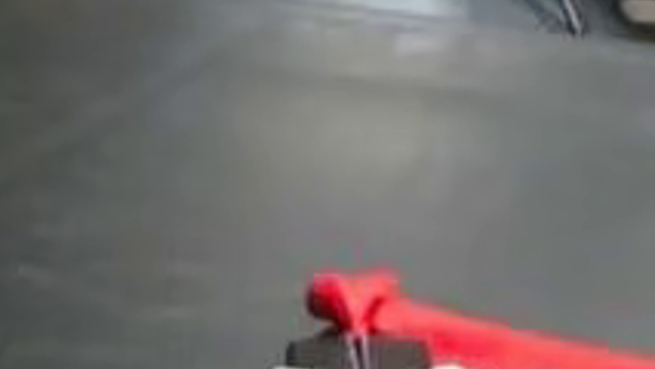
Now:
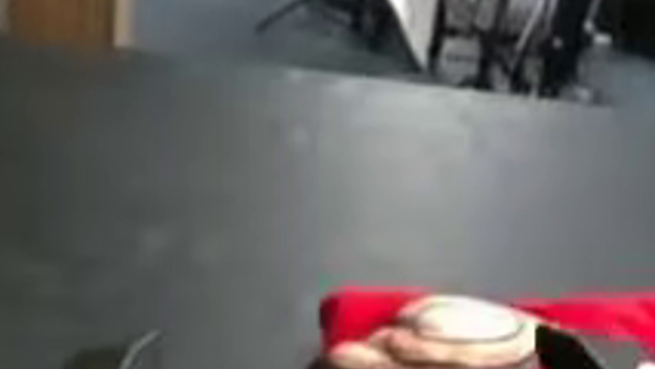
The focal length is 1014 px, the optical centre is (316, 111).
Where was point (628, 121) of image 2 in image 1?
out of view
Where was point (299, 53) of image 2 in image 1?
out of view
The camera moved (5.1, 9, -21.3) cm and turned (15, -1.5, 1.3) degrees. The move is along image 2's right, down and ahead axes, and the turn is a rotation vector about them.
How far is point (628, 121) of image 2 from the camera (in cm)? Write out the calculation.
Same point in image 1: out of view, so can't triangulate
Depth ~ 60.4 cm
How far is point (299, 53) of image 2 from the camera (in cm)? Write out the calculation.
Same point in image 1: out of view, so can't triangulate
Depth ~ 325.5 cm
